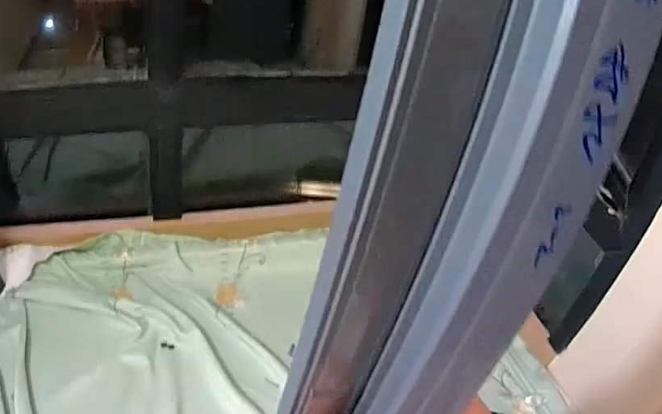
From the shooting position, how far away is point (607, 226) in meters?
0.86

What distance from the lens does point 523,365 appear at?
0.99 m

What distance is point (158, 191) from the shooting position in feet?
3.47

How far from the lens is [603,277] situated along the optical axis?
2.853 feet

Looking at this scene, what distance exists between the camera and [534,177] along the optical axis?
13.1 centimetres

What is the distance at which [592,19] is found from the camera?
0.11 m
